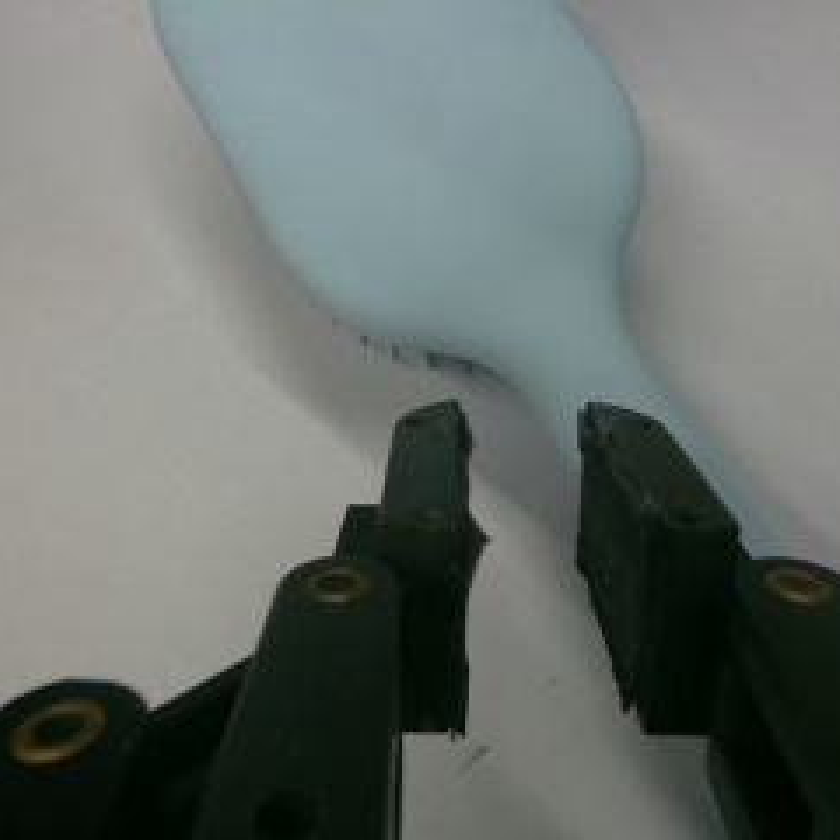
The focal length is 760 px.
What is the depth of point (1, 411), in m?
0.171
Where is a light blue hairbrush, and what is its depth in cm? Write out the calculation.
Pixel: (418, 120)
Endpoints: (368, 332), (641, 175)
Size in pixels = √((641 - 368)² + (332 - 175)²) = 315 px
Real size ≈ 5.4 cm
Depth = focal length · real size / size in pixels = 760 · 5.4 / 315 = 13.0 cm
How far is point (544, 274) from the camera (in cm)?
12.8
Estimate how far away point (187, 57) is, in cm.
14.5
